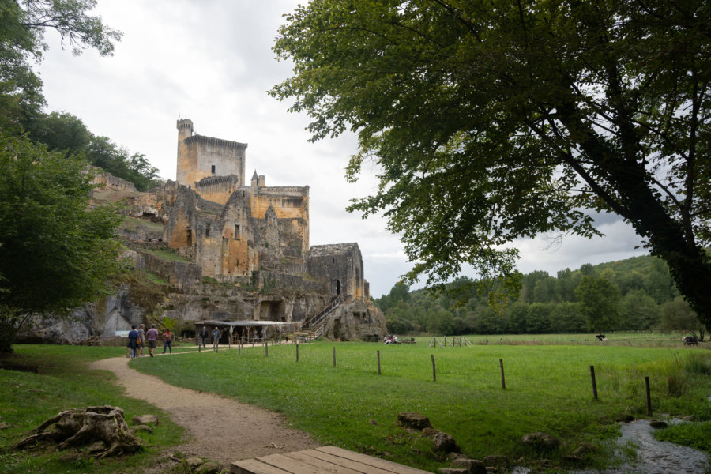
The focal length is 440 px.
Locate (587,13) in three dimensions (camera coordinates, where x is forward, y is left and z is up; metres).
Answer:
(7.16, -3.74, 3.61)

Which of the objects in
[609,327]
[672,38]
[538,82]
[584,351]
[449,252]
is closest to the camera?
[672,38]

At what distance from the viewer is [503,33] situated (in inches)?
290

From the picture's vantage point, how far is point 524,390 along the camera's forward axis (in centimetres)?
1356

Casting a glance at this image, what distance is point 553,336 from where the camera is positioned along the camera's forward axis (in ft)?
219

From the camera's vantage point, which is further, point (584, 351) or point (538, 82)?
point (584, 351)

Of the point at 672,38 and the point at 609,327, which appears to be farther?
the point at 609,327

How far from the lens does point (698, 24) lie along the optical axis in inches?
219

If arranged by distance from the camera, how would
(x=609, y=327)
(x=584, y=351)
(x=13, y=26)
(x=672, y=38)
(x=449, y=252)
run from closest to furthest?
(x=672, y=38) < (x=449, y=252) < (x=13, y=26) < (x=584, y=351) < (x=609, y=327)

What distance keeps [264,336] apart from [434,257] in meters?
30.5

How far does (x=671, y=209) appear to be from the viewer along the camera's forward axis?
8625 mm

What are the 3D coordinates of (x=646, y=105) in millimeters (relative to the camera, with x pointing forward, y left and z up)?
(9312, -6108, 2760)

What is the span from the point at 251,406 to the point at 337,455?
234 inches

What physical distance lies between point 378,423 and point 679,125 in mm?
7834

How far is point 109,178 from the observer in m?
50.1

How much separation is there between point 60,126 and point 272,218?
2437 cm

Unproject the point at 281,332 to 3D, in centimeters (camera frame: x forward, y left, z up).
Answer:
(4128, 687, -893)

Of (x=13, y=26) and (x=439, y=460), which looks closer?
(x=439, y=460)

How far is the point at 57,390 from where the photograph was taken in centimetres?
1059

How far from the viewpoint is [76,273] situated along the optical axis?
14.3 m

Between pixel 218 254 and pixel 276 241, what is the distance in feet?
39.5

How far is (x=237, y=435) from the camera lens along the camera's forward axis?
7945 millimetres

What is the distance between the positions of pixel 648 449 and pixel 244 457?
7.34 meters
